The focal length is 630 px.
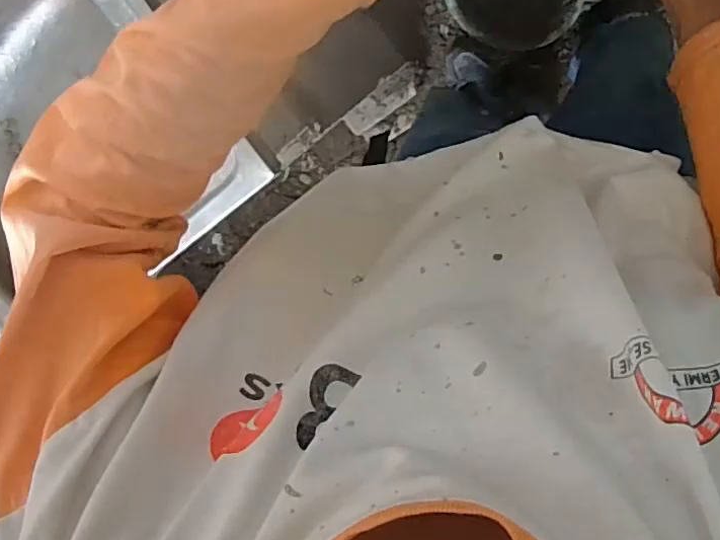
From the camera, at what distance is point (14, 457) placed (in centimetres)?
23.8

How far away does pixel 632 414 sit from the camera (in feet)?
0.727

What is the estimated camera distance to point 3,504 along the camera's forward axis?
9.03 inches

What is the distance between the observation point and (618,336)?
250 mm

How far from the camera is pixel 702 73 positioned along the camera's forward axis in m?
0.395

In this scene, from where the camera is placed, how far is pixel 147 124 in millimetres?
279

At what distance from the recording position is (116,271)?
0.282m

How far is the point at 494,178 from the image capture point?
1.350 ft
